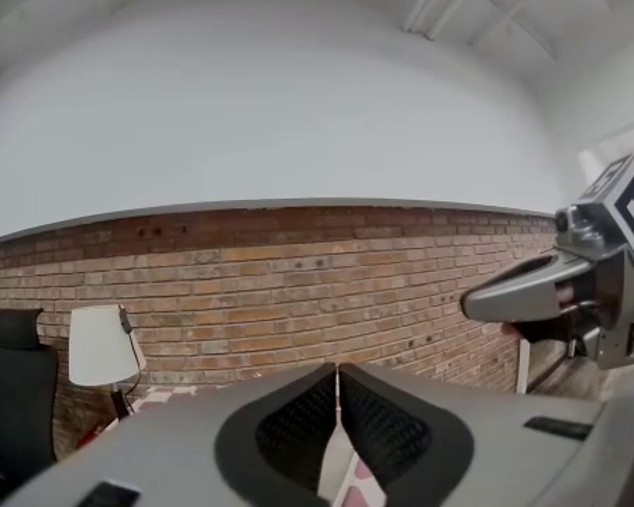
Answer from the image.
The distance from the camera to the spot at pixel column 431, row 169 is 825mm.
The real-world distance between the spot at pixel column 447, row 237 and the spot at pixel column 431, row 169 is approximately 352mm.
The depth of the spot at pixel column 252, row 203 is 702mm.
